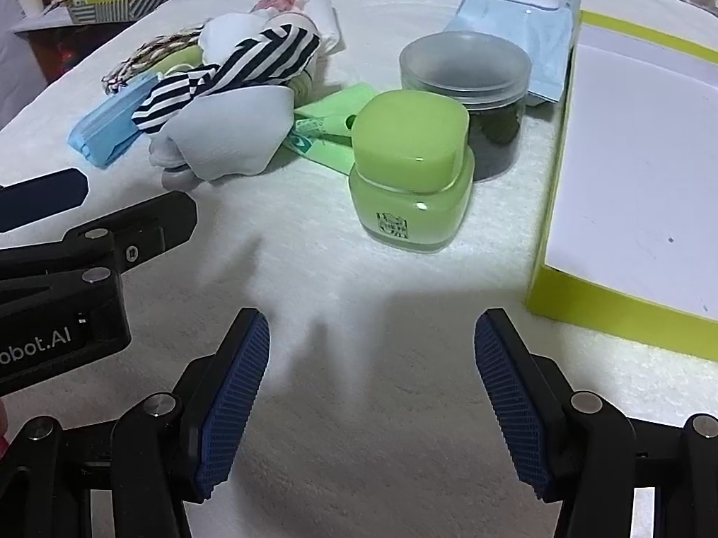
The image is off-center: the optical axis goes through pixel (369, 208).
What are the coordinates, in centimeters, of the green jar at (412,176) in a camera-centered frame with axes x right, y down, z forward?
[1.7, -1.2, 16.9]

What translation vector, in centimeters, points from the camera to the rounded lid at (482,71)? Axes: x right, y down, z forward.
[5.7, -6.8, 20.5]

